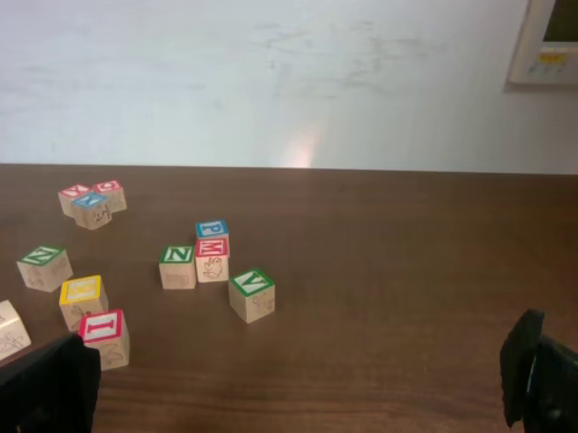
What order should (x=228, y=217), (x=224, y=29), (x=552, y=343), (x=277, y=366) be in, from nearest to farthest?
(x=552, y=343) → (x=277, y=366) → (x=228, y=217) → (x=224, y=29)

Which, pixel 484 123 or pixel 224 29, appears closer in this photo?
pixel 224 29

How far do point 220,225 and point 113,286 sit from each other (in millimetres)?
121

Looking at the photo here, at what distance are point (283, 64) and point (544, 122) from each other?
0.408 metres

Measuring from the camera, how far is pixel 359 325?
340 millimetres

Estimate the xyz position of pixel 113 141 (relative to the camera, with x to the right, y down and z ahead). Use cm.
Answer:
(-27.4, -11.8, 60.3)

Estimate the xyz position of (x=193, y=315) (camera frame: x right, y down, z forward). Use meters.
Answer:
(-0.085, 0.088, 0.343)

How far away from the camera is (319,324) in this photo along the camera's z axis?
34.0 centimetres

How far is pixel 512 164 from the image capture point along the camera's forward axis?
2.086 ft

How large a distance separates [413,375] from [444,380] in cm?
2.3

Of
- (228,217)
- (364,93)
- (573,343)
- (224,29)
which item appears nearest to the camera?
(573,343)

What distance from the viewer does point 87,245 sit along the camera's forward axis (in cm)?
42.7

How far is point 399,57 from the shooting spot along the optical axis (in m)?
0.552

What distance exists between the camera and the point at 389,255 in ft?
1.418

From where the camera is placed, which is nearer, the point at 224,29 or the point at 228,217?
the point at 228,217

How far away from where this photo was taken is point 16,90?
0.561 meters

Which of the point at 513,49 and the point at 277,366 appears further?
the point at 513,49

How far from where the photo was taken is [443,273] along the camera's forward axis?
0.408 meters

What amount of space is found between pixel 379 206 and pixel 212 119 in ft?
0.918

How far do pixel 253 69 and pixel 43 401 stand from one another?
53.9 centimetres

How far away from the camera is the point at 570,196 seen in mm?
573

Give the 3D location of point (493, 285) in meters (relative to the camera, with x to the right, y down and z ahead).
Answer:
(0.203, 0.069, 0.393)

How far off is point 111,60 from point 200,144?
0.170 metres
